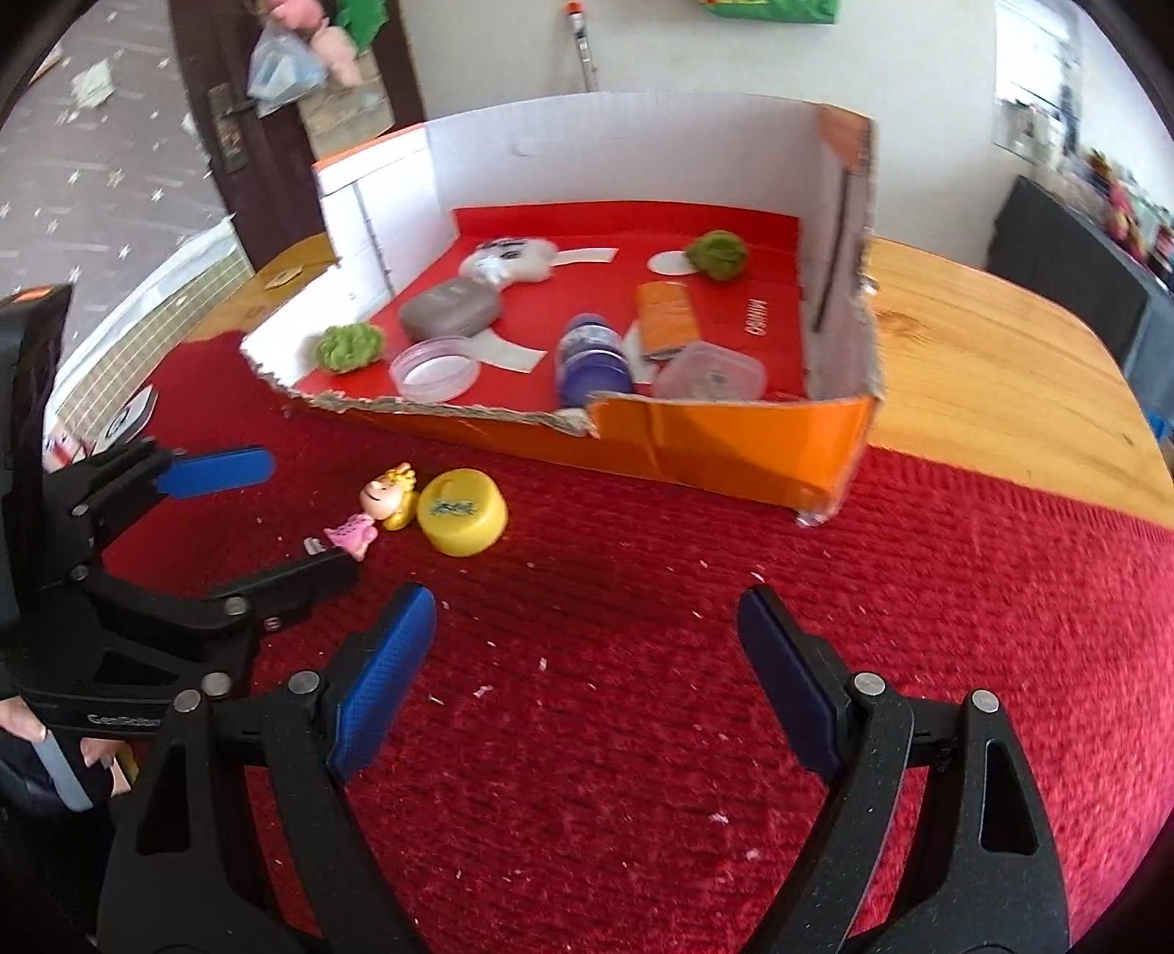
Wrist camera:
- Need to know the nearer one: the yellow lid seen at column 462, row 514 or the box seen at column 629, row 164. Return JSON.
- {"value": "yellow lid"}
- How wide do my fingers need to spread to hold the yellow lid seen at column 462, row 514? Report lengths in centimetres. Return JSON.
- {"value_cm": 2.9}
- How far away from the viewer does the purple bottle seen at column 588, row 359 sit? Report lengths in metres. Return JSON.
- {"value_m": 0.154}
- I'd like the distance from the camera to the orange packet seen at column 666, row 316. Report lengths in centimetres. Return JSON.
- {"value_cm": 19.9}
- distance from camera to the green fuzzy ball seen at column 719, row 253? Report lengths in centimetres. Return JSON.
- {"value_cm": 20.9}
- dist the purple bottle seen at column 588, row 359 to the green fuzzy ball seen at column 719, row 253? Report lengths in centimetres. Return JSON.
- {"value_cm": 12.0}
